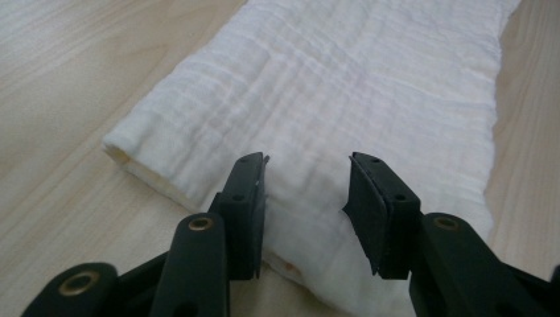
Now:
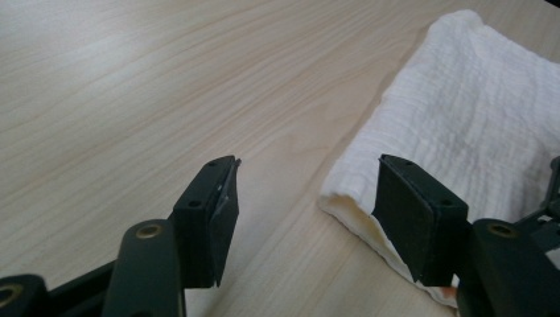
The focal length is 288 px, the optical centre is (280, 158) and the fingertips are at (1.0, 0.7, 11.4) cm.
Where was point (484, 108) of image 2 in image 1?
[381, 13]
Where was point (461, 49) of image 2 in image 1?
out of view
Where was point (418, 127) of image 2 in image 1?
[268, 37]
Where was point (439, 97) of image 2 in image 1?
[312, 0]
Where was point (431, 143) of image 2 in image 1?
[289, 57]
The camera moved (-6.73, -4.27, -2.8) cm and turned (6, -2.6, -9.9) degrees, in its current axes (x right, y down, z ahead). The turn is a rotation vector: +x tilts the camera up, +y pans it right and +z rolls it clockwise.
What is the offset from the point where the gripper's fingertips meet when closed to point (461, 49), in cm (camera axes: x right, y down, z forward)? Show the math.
In image 1: out of view, so can't triangulate
Depth by eye ≈ 26.1 cm
Right of the camera ≈ 16.6 cm
Down from the camera ≈ -10.0 cm
Offset = (right, down, depth) - fingertips = (16.6, -10.0, 26.1) - (1.0, 0.7, 11.4) = (15.6, -10.7, 14.7) cm
Between the fingers? no
